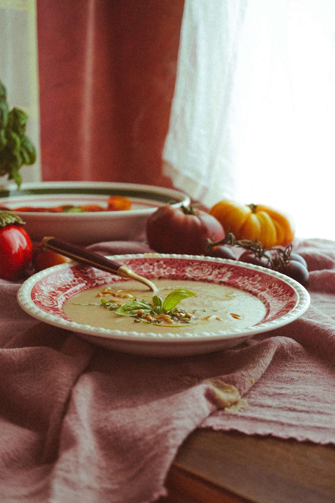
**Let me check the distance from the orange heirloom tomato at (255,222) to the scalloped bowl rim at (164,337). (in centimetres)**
about 36.4cm

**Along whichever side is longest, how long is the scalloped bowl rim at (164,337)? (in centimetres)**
about 19.9cm

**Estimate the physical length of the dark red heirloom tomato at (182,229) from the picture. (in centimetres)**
about 8.2cm

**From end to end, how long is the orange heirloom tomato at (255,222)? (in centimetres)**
about 9.9cm

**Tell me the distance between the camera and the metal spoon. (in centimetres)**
about 60.8cm

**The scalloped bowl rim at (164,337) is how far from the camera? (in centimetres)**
about 46.8cm

